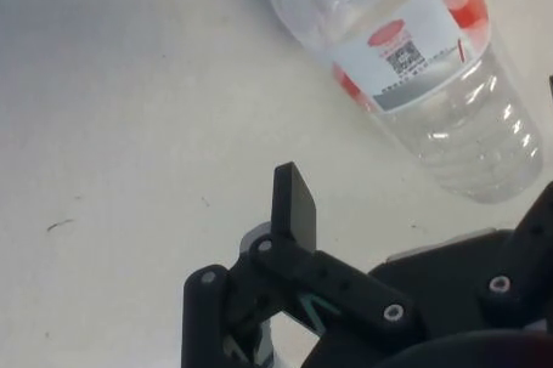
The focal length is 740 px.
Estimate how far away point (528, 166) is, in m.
0.36
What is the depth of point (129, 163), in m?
0.37
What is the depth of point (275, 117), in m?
0.37
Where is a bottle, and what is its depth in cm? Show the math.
Location: (388, 10)
Opposite edges: (346, 91), (485, 5)
Size in pixels = √((485 - 346)² + (91 - 5)²) = 163 px
Physical size ≈ 6.1 cm
Depth = focal length × physical size / size in pixels = 740 × 6.1 / 163 = 27.7 cm
